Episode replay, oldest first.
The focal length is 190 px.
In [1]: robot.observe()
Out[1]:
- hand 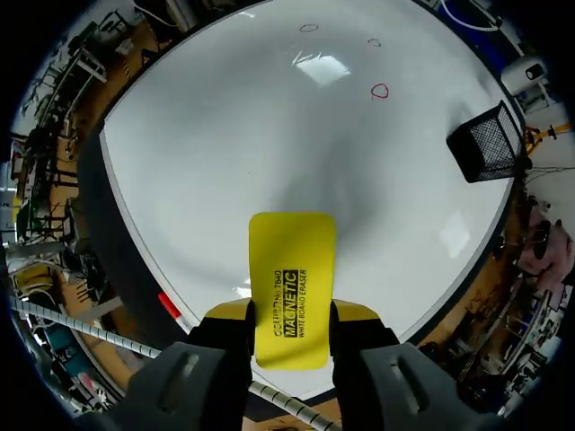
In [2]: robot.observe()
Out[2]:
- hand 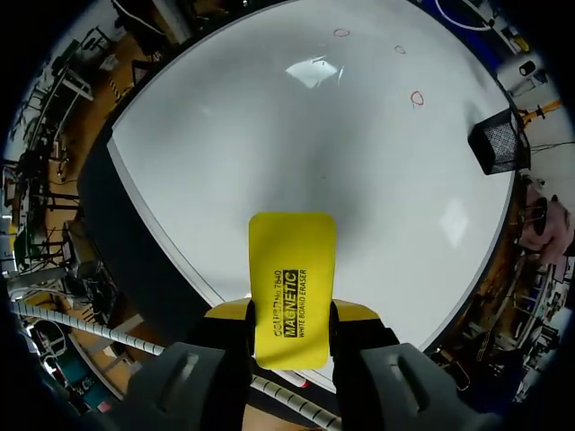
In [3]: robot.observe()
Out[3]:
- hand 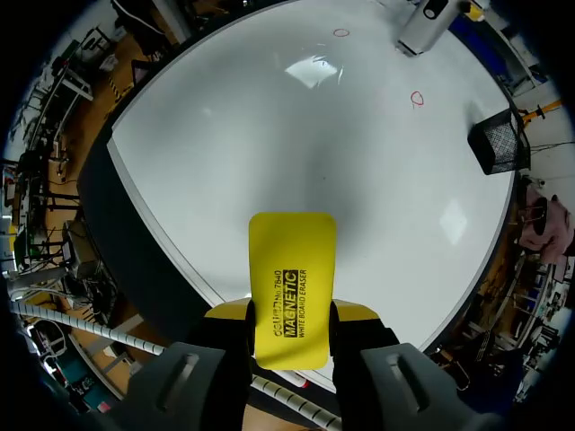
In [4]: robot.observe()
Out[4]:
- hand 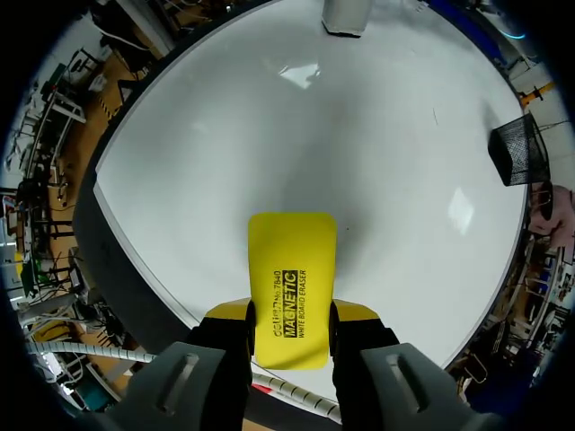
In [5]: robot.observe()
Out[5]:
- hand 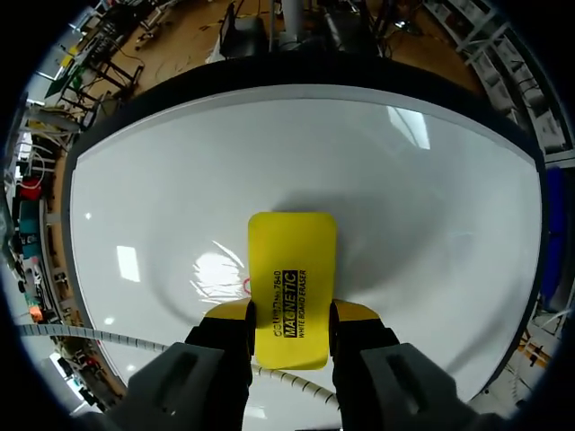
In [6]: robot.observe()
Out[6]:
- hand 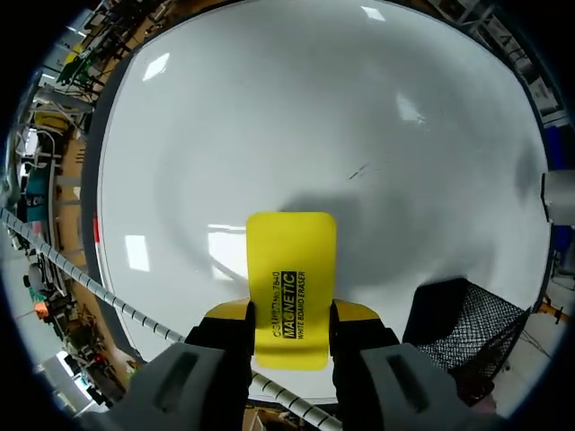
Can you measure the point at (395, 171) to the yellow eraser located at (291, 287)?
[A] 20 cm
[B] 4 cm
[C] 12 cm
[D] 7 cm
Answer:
C
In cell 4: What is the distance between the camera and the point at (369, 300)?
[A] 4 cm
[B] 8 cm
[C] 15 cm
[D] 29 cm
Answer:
C
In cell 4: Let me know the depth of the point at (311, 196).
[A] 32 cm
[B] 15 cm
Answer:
B
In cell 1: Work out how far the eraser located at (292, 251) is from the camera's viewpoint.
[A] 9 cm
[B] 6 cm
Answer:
A
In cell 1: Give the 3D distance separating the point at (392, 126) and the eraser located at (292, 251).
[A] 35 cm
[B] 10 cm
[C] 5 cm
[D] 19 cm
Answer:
D
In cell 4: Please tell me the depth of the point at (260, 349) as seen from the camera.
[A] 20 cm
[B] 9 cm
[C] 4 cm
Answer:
B
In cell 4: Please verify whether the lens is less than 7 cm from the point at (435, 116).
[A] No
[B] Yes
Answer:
A
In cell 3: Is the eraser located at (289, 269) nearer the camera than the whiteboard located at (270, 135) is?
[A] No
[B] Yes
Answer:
B
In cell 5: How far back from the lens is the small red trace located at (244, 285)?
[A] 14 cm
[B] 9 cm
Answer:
A
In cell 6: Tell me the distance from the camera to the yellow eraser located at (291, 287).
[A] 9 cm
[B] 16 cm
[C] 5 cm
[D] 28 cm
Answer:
A
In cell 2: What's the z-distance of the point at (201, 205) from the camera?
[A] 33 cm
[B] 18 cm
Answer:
B
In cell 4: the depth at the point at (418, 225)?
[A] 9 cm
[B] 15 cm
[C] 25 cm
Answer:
B
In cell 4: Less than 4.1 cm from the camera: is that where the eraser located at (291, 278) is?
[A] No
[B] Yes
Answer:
A
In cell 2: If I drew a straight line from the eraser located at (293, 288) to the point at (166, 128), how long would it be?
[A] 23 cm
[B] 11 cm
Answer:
A
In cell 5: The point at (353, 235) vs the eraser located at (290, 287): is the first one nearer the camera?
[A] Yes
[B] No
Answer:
B
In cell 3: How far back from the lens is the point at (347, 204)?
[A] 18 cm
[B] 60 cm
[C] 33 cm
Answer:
A
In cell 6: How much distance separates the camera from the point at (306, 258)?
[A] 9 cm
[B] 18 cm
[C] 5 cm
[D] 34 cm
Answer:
A
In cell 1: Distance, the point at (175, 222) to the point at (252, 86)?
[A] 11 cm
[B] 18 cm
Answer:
B
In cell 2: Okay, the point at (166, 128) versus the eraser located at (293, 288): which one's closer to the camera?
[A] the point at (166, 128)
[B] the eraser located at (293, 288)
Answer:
B
